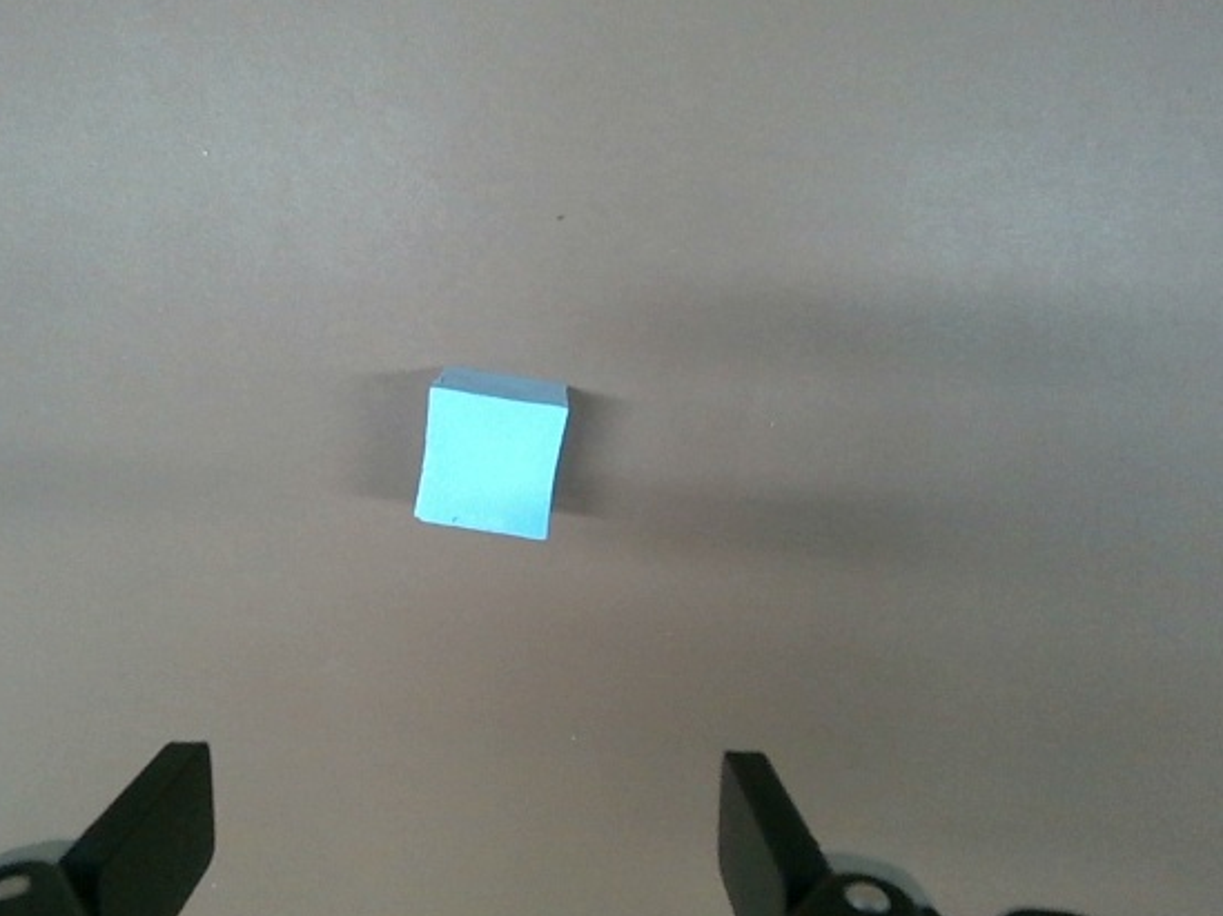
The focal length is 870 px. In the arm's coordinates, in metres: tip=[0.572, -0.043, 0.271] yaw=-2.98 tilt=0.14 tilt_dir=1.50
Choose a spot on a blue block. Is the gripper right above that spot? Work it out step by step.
Blue block: at (493, 424)
Spot straight below the gripper: (512, 510)
Offset right in the picture ≈ -0.007 m
Offset up in the picture ≈ 0.038 m
Picture right, in the arm's axes = (cos(yaw), sin(yaw)) = (cos(-2.98), sin(-2.98)) = (-0.987, -0.161)
Picture up, in the arm's axes = (-sin(yaw), cos(yaw)) = (0.161, -0.987)
Move = offset right × picture right + offset up × picture up = -0.007 × (-0.987, -0.161) + 0.038 × (0.161, -0.987) = (0.013, -0.036) m
Goal = tip + move = (0.572, -0.043) + (0.013, -0.036) = (0.585, -0.079) m
Length of the move = √(0.013² + (-0.036)²) = 0.038 m
Lined up (within 0.02 m)? 0.038 ≥ 0.02, so no
